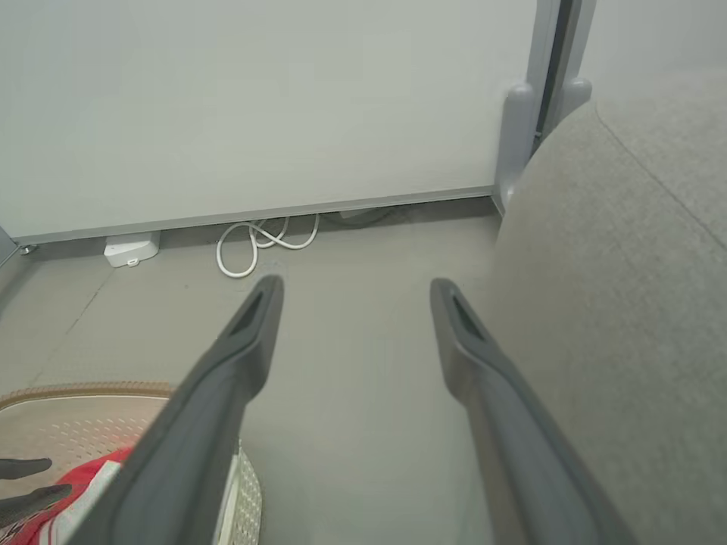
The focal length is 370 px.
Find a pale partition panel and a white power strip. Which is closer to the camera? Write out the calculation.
Pale partition panel: pixel (219, 113), depth ≈ 53.6 cm
White power strip: pixel (132, 249), depth ≈ 71.3 cm
Depths: 53.6 < 71.3
Closer to the camera: pale partition panel
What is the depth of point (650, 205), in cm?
16.9
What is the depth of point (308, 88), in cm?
51.2
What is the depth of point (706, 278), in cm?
13.5
